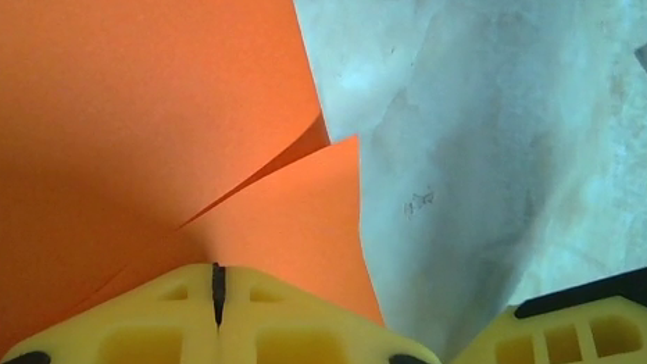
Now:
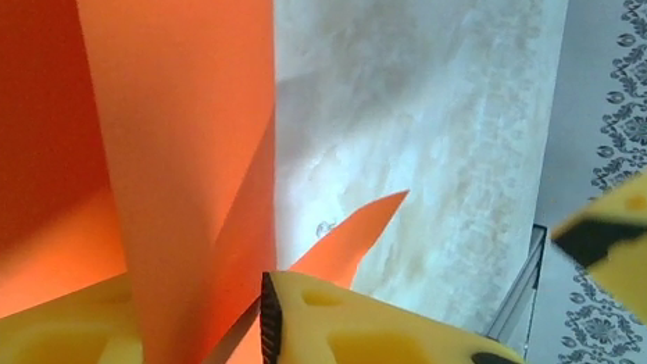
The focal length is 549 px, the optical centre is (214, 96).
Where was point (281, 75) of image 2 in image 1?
hidden
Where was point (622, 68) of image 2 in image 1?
out of view
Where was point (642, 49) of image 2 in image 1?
out of view
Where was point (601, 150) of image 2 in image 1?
out of view
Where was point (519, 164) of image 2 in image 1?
out of view
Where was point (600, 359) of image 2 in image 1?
out of view
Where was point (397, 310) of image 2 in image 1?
on the gripper
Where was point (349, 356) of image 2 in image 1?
on the gripper
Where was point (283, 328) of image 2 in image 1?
on the gripper
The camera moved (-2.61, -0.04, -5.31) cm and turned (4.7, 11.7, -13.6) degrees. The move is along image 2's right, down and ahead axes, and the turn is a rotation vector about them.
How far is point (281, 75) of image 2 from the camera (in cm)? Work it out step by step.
Match in image 1: hidden, so can't triangulate
Estimated depth: about 16.0 cm
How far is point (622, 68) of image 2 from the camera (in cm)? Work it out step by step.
Match in image 1: out of view, so can't triangulate
Estimated depth: about 54.8 cm
